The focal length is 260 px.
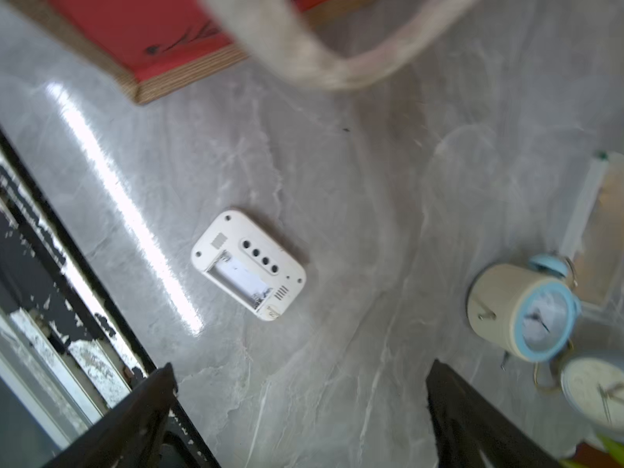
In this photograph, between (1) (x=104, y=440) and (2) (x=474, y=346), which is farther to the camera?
(2) (x=474, y=346)

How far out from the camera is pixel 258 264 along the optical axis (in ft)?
0.686

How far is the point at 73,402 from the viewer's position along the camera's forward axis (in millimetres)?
211

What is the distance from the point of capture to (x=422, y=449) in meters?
0.331

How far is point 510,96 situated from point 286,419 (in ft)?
1.282

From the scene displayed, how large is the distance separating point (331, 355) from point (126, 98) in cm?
28.2

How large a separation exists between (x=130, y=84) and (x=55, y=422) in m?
0.268

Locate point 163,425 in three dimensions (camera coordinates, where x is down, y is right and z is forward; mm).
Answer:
(57, -47, 80)

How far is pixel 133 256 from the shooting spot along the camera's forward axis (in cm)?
21.0

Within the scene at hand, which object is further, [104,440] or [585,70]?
[585,70]

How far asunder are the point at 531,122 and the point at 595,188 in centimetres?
10.6

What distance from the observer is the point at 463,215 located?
29.4cm

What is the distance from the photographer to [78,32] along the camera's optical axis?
116 millimetres

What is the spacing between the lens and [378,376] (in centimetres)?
29.6

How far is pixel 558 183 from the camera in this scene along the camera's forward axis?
323 millimetres

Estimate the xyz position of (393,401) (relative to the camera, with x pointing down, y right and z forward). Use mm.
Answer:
(178, 92, 307)

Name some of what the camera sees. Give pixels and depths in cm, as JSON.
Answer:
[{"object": "white rectangular clock", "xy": [249, 265], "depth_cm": 20.7}]
